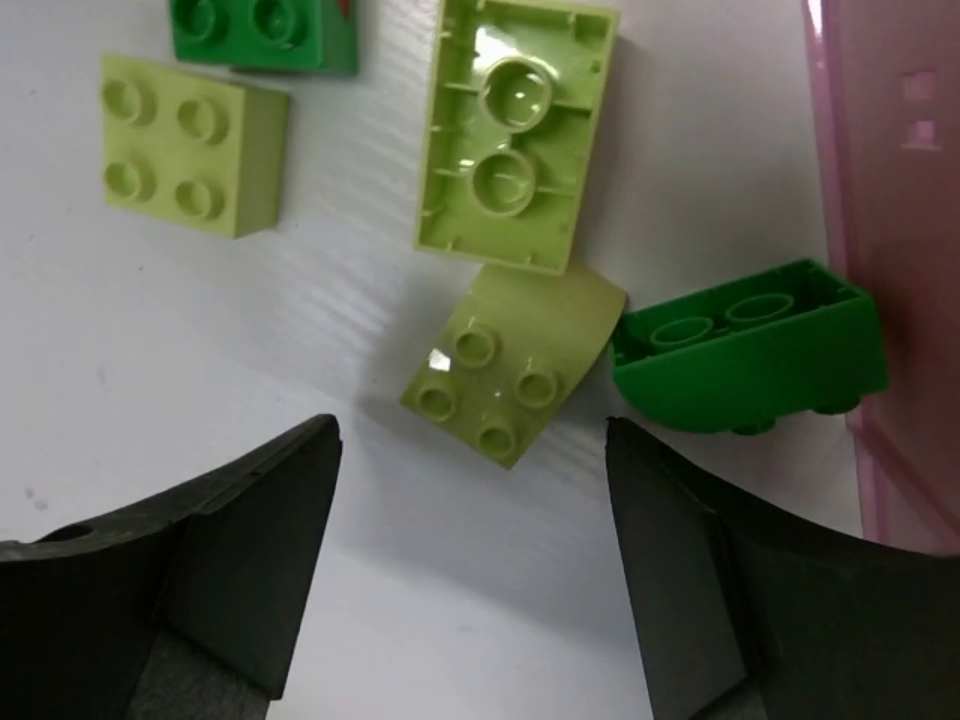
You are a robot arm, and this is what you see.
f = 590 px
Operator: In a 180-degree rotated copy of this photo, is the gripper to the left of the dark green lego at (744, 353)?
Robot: No.
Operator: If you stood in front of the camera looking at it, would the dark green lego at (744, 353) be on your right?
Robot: No.
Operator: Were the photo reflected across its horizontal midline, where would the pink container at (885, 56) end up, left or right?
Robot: Right.
